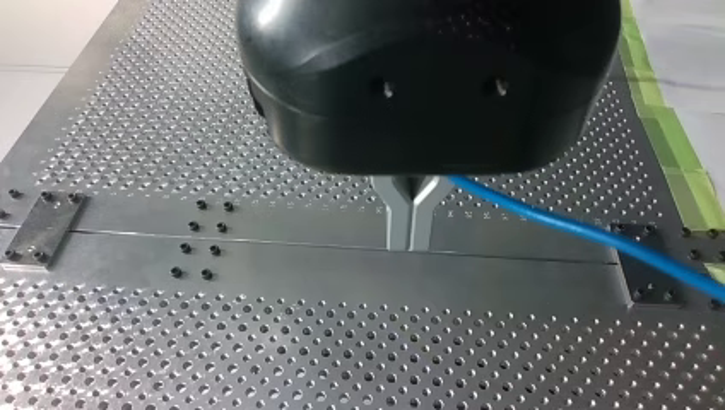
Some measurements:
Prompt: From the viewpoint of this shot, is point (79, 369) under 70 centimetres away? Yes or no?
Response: yes

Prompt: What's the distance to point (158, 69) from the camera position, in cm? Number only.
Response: 74.1

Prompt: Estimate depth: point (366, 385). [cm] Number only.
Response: 45.1

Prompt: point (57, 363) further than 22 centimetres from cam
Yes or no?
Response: yes

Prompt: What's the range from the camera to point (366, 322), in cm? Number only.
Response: 49.0

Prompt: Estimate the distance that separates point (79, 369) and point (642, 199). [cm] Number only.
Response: 60.0

